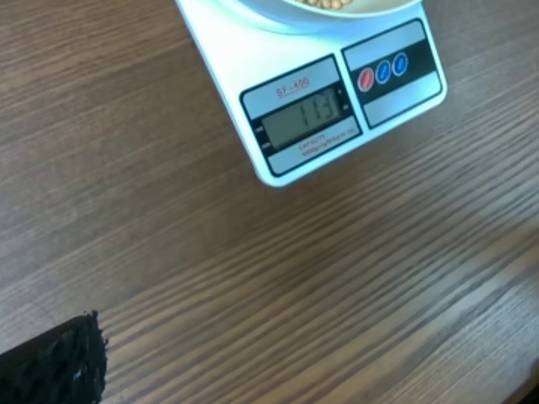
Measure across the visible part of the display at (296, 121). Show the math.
Physical size ≈ 5.0 cm
Edge pixels: (267, 136), (337, 101)
Size in the image = √((337 − 267)² + (136 − 101)²) = 78 px
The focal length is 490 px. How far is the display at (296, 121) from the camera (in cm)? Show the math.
Depth = focal length × physical size ÷ size in the image = 490 × 5.0 ÷ 78 = 31.4 cm
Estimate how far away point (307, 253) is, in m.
0.317
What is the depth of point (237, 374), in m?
0.297
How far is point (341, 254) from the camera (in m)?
0.327
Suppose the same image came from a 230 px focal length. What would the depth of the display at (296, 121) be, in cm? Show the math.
Depth = focal length × physical size ÷ size in the image = 230 × 5.0 ÷ 78 = 14.7 cm
